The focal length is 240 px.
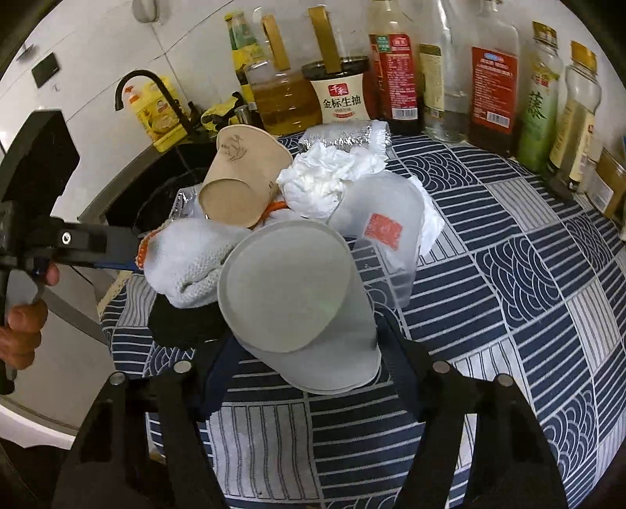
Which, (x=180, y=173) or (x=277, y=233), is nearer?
(x=277, y=233)

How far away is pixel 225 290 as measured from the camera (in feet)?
0.291

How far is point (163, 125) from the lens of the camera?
1.751ft

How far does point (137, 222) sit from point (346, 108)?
512mm

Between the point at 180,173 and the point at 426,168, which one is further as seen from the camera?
the point at 180,173

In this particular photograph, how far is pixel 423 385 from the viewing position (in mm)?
64

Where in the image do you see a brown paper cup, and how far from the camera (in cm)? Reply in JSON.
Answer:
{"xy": [241, 180], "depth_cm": 15.0}

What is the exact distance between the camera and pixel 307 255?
3.41 inches

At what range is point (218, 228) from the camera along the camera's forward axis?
4.74 inches

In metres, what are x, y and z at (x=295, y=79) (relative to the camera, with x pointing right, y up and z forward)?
(-0.024, 0.276, 0.292)

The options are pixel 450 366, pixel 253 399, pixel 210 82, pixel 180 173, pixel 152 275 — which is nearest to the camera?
pixel 450 366

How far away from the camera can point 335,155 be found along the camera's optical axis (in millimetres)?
163

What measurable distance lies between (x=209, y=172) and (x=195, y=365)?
0.131 meters

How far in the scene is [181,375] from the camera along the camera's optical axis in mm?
67

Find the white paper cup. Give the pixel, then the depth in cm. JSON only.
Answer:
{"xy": [301, 309], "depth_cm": 7.6}

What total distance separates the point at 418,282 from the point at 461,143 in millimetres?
232

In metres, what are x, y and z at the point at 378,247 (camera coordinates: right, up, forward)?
(0.032, 0.006, 0.111)

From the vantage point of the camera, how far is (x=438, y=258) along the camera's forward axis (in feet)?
0.554

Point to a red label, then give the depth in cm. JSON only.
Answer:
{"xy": [385, 229], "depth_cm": 11.5}

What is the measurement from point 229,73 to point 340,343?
650mm
